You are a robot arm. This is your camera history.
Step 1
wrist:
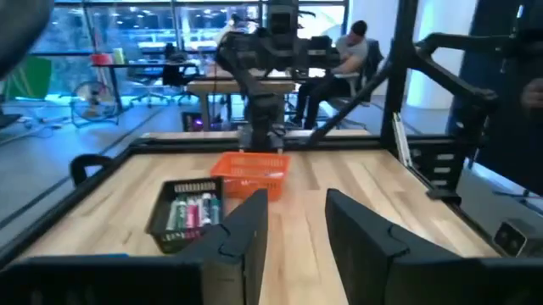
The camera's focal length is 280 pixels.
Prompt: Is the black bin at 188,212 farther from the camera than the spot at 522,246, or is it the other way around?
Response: the black bin at 188,212

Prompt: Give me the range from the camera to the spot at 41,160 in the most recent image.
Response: about 2.95 metres

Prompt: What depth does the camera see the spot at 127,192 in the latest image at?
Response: about 0.58 metres

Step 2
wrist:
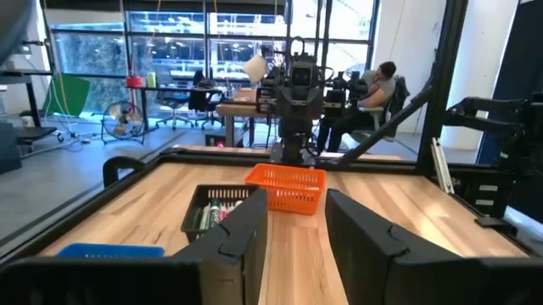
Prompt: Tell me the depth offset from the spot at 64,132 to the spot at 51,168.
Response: about -1.08 metres

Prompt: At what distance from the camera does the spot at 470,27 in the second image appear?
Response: about 3.13 metres

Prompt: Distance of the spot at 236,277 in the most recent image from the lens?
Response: about 0.05 metres

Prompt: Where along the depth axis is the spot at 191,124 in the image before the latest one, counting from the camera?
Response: about 2.74 metres

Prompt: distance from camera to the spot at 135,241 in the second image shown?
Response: about 0.42 metres

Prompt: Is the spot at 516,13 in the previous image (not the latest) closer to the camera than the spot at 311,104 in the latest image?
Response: no

